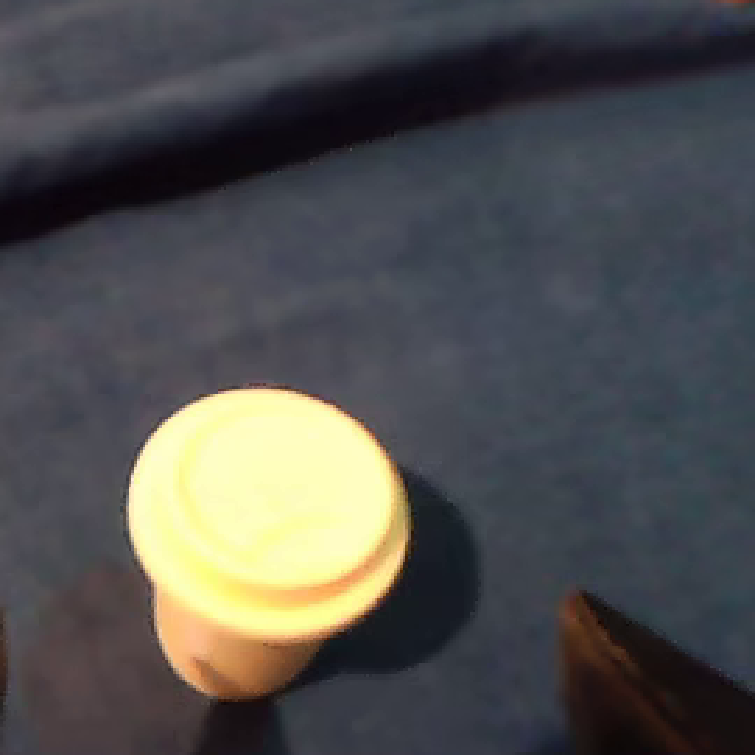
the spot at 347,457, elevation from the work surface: 4 cm.
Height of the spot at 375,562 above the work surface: 3 cm.
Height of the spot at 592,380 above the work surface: 0 cm.
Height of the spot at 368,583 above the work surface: 3 cm.
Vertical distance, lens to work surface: 17 cm.
